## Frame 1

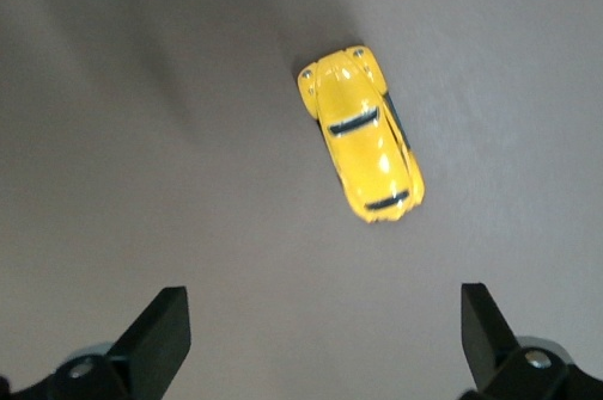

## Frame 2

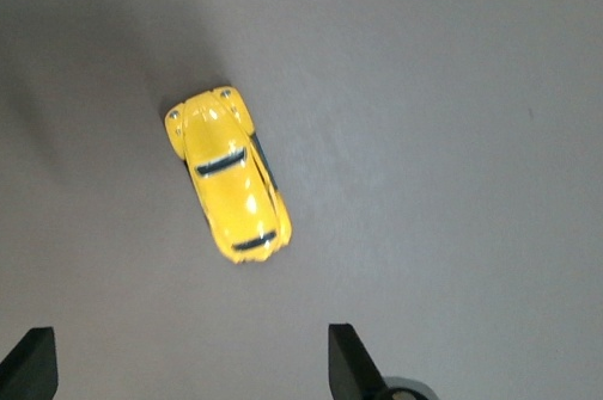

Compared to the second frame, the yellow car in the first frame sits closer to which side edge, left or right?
right
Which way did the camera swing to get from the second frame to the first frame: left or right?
left
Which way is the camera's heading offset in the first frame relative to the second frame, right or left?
left
